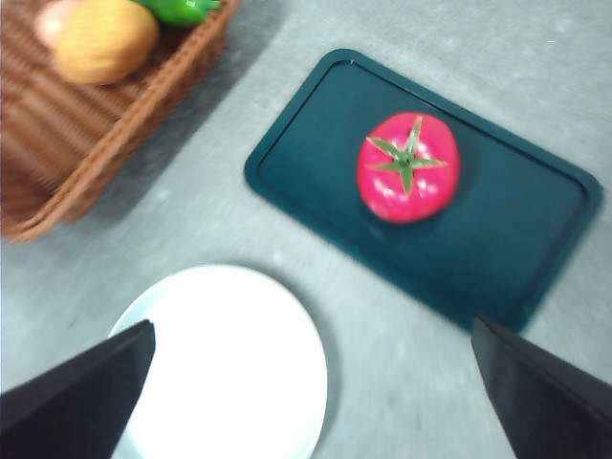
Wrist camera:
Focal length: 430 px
Q1. camera to the spot at pixel (481, 112) distance pls
A1. ~37.1 centimetres

Q2. Guess how far the tray @ (517, 249) is from the lens.
A2. ~34.0 centimetres

Q3. What distance is the spot at pixel (492, 354) from the camera at?
A3. ~10.9 centimetres

Q4. Judging from the image, how far is the spot at pixel (222, 59) from the tray @ (517, 249)?
A4. ~31.3 centimetres

Q5. Does the camera see the spot at pixel (222, 59) at a greater distance than the spot at pixel (386, 165)? Write 1 for yes and 0 for no.
A5. 1

Q6. So how far away from us is the spot at pixel (597, 289) in this picture?
A6. ~32.9 centimetres

